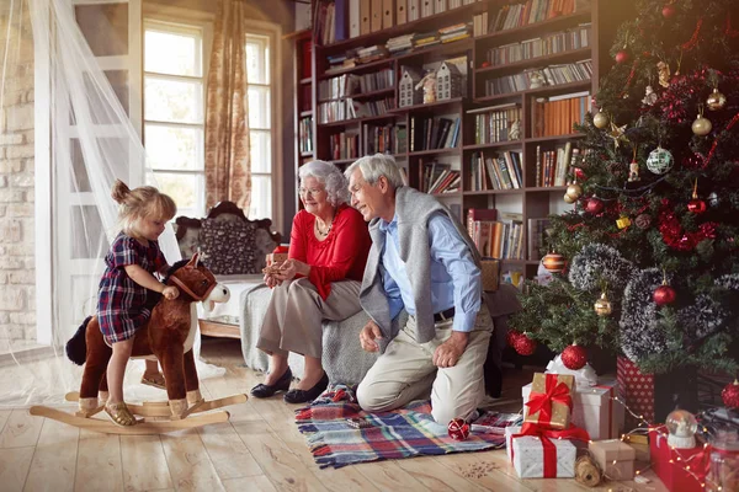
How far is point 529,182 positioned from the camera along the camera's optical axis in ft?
16.1

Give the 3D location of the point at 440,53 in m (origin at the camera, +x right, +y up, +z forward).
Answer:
(0.51, 1.39, 5.45)

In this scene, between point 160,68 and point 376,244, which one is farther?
point 160,68

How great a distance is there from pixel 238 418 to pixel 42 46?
1.78 m

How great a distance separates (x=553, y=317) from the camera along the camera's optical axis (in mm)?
2777

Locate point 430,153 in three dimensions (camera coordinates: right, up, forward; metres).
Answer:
(0.44, 0.67, 5.46)

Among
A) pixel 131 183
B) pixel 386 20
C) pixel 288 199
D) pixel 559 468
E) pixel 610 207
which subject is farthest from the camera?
pixel 288 199

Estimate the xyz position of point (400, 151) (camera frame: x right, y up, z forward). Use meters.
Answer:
(0.24, 0.71, 5.70)

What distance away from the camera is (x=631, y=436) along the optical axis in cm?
235

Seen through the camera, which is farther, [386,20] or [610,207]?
[386,20]

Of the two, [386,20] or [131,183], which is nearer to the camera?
[131,183]

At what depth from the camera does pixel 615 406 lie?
8.29 ft

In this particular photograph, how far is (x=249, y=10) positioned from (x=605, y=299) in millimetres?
4868

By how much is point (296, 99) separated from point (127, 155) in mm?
3318

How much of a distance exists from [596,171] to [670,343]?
0.69m

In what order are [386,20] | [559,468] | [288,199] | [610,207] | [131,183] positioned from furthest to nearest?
[288,199] > [386,20] > [131,183] > [610,207] > [559,468]

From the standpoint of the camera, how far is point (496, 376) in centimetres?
324

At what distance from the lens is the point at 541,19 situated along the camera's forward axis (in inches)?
188

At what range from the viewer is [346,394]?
311 centimetres

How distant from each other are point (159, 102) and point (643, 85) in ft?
14.6

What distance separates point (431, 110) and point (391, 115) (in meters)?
0.34

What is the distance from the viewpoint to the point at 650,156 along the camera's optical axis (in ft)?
8.39

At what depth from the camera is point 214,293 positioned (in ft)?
9.17
